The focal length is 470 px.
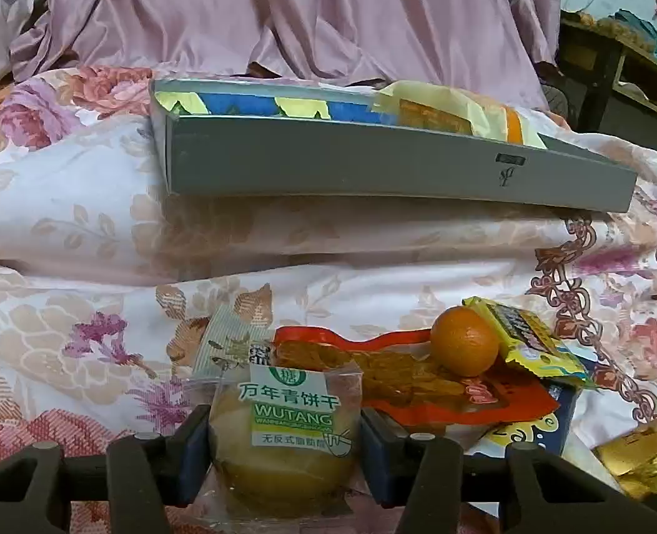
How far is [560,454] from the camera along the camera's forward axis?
17.3 cm

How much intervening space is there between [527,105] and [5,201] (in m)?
0.98

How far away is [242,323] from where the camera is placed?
9.87 inches

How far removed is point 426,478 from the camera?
81 millimetres

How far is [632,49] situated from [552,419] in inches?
51.22

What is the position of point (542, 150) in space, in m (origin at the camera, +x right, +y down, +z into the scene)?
(0.130, -0.072, 0.257)

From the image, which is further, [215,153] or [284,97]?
[284,97]

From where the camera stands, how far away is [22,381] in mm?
161

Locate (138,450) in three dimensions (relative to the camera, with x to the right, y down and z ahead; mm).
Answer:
(-40, 39, 88)

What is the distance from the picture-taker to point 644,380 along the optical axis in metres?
0.27

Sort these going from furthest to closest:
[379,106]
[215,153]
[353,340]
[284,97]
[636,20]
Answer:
[636,20], [284,97], [379,106], [353,340], [215,153]

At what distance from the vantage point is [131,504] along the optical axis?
0.07 metres

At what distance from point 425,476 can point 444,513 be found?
1.5 centimetres

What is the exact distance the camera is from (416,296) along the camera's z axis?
1.005 feet

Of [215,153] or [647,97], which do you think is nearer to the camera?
[215,153]

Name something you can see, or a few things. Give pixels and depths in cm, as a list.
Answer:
- grey box (393, 169): 22.4 cm
- biscuit packet (286, 438): 12.3 cm
- yellow packet (530, 344): 22.8 cm
- red packet (436, 381): 21.2 cm
- small orange (464, 342): 21.5 cm

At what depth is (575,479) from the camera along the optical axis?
0.244ft

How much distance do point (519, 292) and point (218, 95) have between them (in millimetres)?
316
